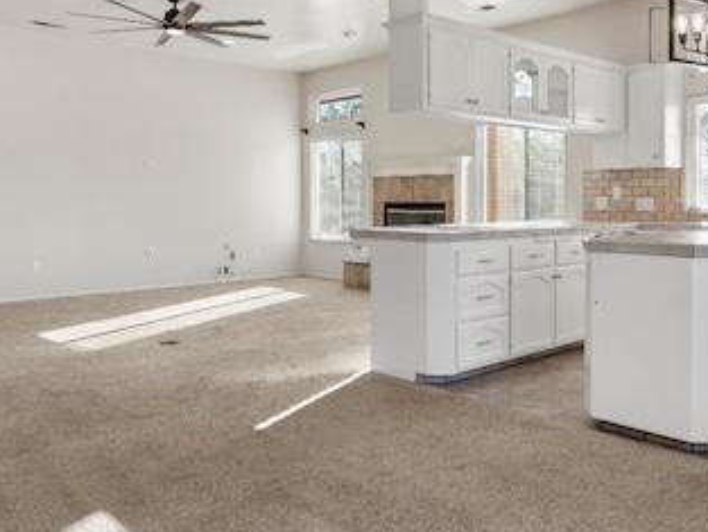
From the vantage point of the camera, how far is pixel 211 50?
9.13 metres

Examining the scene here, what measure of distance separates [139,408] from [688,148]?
483 centimetres

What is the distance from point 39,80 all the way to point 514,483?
24.8 feet

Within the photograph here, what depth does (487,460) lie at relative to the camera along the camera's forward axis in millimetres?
3128

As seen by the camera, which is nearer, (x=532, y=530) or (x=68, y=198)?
(x=532, y=530)

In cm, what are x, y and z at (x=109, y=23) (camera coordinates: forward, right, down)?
(790, -260, -263)

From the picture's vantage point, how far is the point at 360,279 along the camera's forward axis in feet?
29.6

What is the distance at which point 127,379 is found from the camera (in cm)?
475

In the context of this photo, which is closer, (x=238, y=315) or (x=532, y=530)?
(x=532, y=530)

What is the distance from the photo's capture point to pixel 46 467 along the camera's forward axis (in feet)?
10.7

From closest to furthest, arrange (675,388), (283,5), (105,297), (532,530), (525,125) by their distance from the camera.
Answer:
(532,530), (675,388), (525,125), (283,5), (105,297)

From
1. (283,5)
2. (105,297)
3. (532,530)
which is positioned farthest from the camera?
(105,297)

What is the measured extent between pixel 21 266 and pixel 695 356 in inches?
296

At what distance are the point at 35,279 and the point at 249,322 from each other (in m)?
3.26

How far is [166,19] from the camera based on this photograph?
6399 millimetres

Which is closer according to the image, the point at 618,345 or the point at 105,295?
the point at 618,345

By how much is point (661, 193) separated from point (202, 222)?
6.01m

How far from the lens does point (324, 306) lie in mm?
7557

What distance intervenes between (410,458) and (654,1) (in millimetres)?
5061

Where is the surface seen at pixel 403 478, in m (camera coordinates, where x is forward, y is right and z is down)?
(2.96, 0.21, 0.84)

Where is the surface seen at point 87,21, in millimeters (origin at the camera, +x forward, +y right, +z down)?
(7791, -2798, -2609)

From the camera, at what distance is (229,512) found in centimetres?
272

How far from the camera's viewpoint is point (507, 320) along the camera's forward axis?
473 centimetres
